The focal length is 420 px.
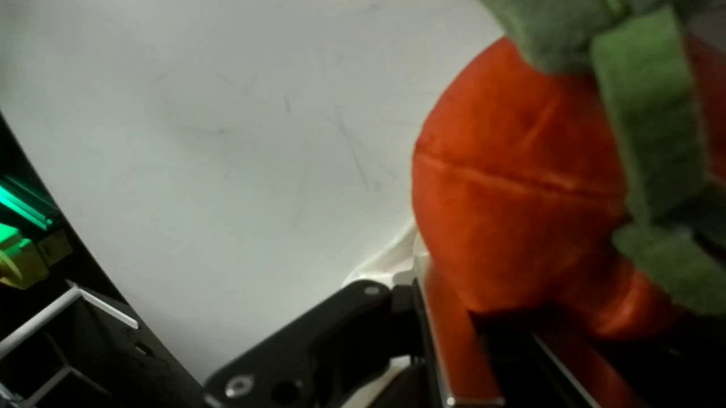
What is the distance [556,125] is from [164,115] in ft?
0.58

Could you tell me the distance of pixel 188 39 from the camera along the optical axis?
170mm

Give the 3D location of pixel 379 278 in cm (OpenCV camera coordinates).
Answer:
(0.7, 3.5, 20.0)

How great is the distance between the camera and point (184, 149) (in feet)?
0.67

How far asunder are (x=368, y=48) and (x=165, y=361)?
3.17 meters

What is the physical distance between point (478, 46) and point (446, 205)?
0.07 meters

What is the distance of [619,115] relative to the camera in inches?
2.93

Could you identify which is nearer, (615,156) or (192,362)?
(615,156)

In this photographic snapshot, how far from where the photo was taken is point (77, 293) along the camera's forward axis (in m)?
2.63

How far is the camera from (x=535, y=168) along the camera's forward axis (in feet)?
0.27

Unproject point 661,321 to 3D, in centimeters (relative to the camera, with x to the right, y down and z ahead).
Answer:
(6.2, 2.4, 8.7)

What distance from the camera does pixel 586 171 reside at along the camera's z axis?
80mm

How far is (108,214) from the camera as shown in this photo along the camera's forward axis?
0.26 m

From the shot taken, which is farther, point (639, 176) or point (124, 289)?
point (124, 289)

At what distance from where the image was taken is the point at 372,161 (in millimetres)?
169

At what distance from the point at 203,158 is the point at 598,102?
0.573ft

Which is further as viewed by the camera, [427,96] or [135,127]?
[135,127]

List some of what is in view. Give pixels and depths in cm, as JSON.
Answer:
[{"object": "green strip", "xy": [652, 113], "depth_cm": 7.2}]
